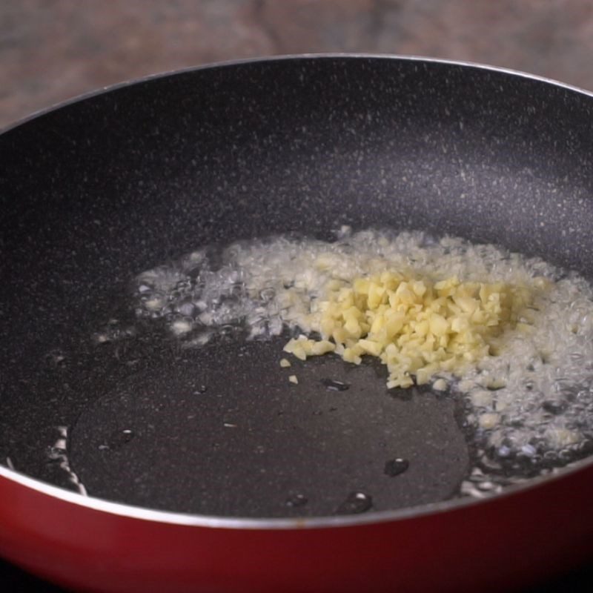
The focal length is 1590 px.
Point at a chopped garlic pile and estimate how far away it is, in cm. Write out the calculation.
Pixel: (413, 322)
Endpoints: (286, 345), (526, 316)
Size in pixels = √((526 - 286)² + (345 - 316)²) = 242 px
Actual size ≈ 8.5 cm
Depth = focal length · actual size / size in pixels = 1590 · 8.5 / 242 = 55.8 cm
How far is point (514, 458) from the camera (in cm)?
51.1
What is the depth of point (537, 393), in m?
0.54
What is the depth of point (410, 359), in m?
0.55
